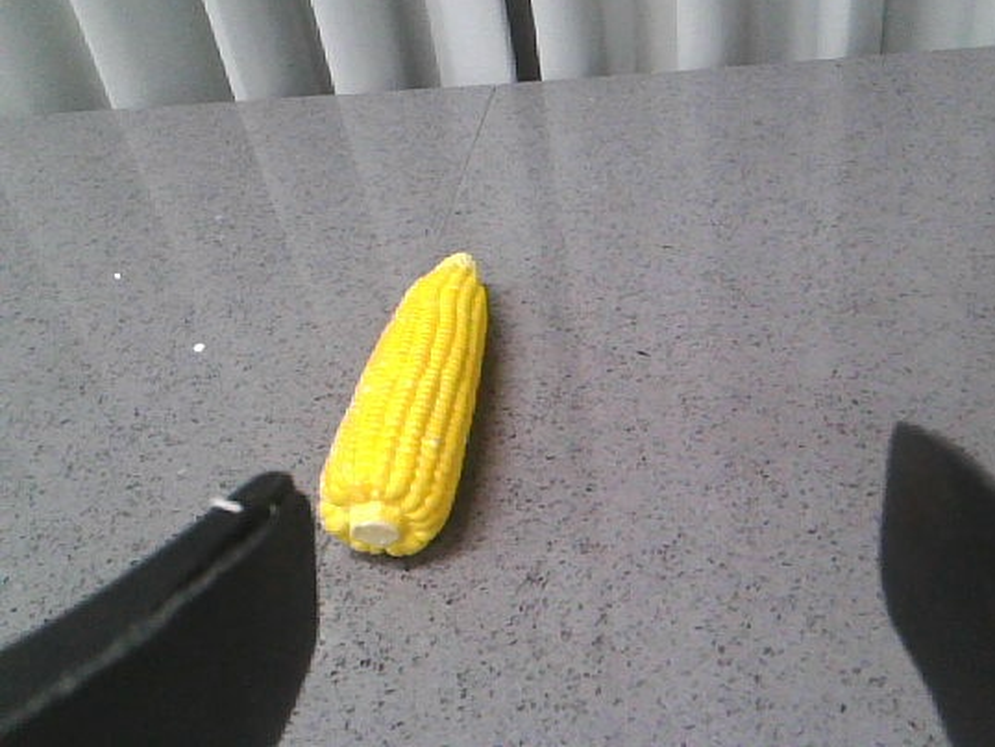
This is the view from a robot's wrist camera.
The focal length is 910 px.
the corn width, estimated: 5 centimeters
